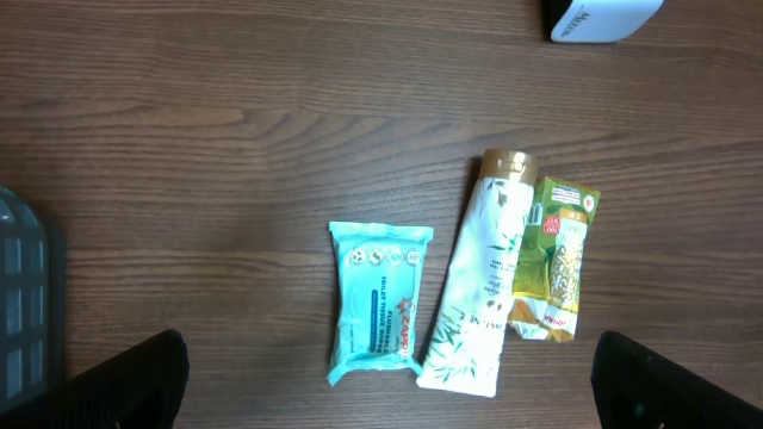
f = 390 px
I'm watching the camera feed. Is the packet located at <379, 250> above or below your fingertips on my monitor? above
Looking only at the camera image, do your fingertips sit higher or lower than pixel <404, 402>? higher
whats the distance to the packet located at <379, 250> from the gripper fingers 22.2 cm
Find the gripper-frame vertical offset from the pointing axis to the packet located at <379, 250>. down by 9.3 cm
